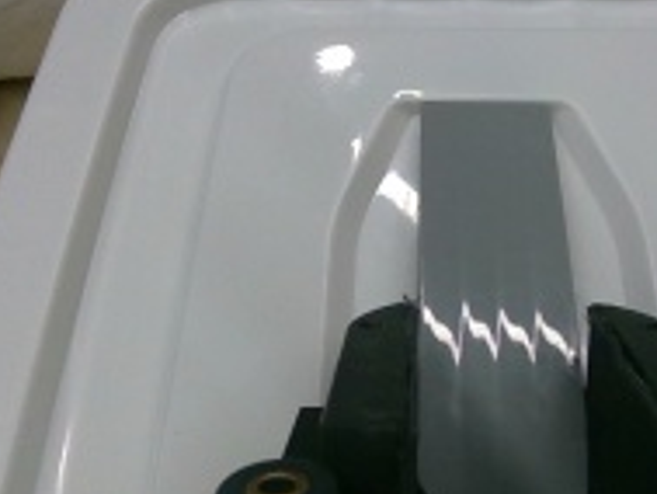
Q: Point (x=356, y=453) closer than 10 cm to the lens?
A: Yes.
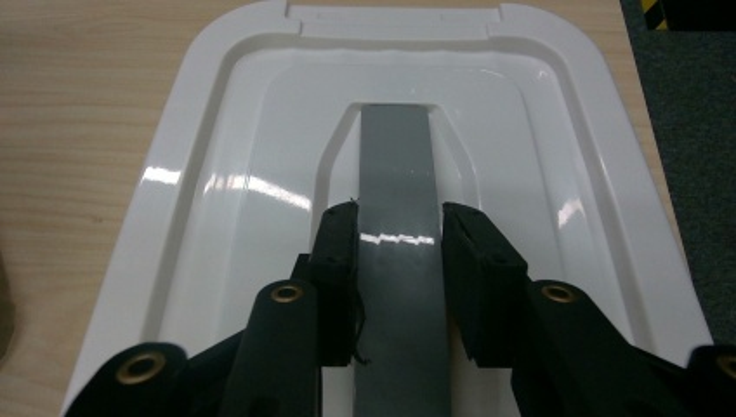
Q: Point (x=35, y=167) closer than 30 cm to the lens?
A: Yes.
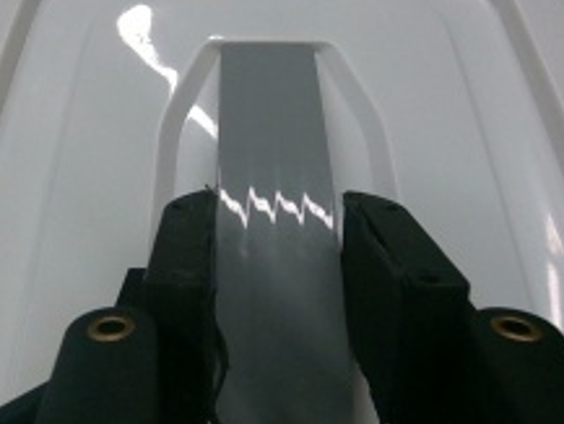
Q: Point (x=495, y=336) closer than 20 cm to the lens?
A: Yes.
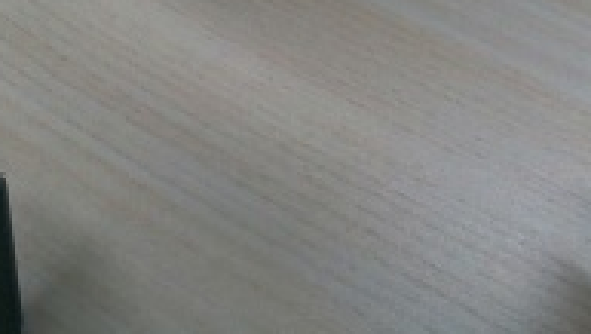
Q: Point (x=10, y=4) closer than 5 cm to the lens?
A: No.
